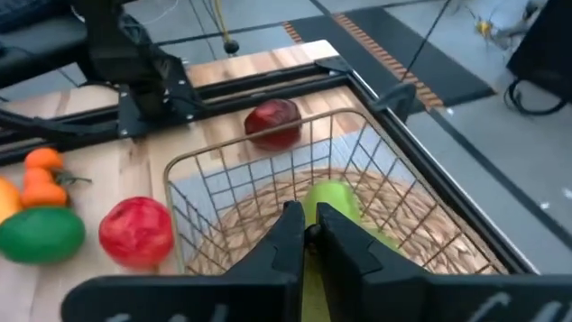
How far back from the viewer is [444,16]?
2.722m

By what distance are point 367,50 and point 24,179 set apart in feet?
7.660

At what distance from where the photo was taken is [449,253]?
34.8cm

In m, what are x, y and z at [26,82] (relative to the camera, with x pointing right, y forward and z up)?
(-0.531, 0.590, 0.161)

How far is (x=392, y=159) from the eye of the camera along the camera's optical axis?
1.501 ft

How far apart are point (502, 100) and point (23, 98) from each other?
236.1cm

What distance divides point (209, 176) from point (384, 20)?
277.0cm

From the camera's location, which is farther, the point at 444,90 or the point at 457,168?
the point at 444,90

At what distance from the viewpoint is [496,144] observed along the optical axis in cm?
163.0

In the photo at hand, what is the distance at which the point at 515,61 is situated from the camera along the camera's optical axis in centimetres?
203.5

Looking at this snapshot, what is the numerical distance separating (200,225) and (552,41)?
2384 mm

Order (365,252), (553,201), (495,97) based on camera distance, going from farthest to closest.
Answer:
(495,97), (553,201), (365,252)

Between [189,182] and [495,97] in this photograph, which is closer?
[189,182]

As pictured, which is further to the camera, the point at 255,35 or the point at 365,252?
the point at 255,35

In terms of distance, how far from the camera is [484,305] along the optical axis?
3.6cm

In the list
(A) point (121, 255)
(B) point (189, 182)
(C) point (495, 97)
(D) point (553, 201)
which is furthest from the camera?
(C) point (495, 97)

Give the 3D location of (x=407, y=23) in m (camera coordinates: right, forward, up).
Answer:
(1.099, 2.642, 1.249)

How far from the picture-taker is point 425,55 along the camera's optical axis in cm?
227.3

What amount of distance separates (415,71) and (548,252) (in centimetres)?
138.7

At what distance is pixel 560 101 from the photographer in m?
1.869

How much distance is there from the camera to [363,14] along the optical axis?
273.7cm

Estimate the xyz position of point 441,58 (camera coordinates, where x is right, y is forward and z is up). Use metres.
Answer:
(1.202, 2.251, 0.794)

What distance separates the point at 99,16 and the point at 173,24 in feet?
8.759
